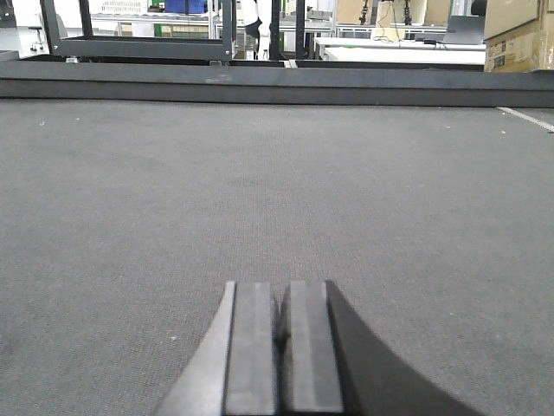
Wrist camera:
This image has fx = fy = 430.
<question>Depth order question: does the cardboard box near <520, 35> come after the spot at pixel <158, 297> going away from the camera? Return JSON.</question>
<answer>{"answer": true}</answer>
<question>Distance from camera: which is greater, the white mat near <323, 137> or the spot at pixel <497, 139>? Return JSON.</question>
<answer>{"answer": null}</answer>
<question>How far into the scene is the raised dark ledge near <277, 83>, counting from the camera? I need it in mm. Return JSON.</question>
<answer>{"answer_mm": 962}</answer>
